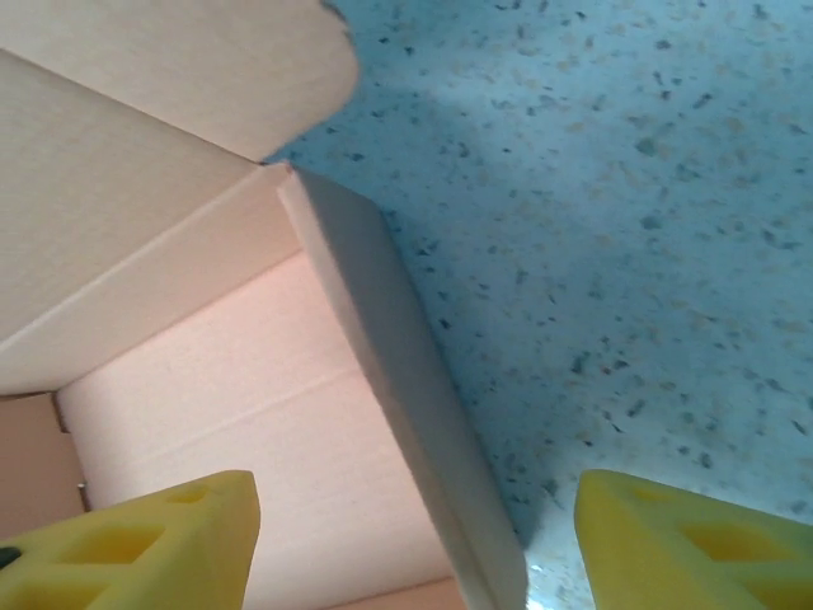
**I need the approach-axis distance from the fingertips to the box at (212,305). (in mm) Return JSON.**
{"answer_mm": 68}

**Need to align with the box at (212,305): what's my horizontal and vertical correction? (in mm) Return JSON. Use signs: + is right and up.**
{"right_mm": -61, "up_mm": 6}

